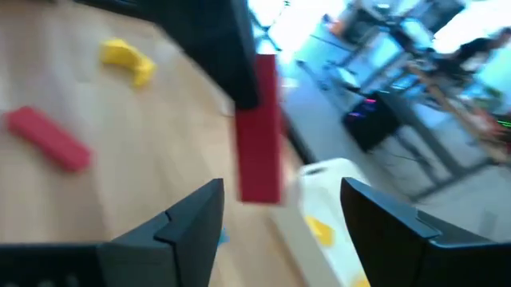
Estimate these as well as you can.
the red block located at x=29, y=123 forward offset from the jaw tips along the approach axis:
0.133 meters
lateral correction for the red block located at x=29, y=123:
Left
